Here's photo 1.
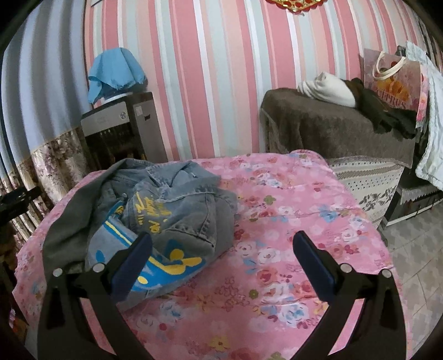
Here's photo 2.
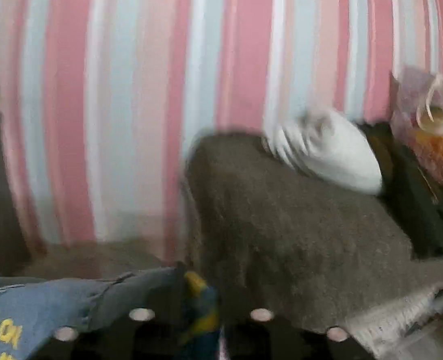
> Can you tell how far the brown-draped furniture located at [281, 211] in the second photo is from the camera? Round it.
approximately 0.37 metres
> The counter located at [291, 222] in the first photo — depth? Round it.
approximately 0.29 metres
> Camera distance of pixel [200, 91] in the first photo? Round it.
approximately 0.86 metres
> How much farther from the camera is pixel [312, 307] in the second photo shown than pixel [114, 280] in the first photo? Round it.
0.26 metres
